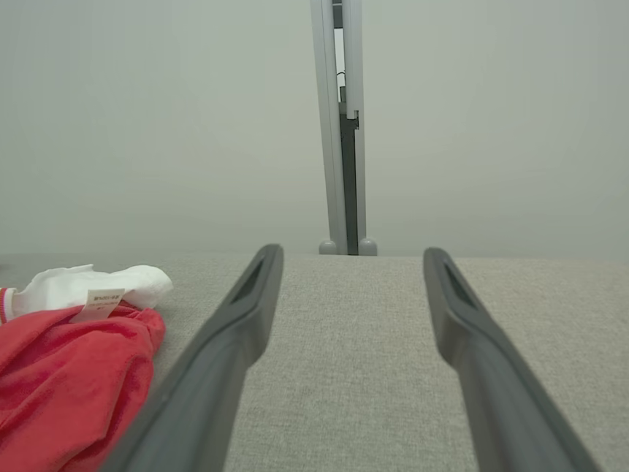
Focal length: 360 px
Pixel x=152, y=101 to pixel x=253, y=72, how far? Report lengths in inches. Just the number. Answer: 8.1
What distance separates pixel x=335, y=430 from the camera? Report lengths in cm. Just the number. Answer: 21.1
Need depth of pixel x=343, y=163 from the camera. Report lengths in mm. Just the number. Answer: 691
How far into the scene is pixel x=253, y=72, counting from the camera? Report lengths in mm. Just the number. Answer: 641
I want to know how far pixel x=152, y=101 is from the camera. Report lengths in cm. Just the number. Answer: 70.1
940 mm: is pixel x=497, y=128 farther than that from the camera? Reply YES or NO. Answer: NO
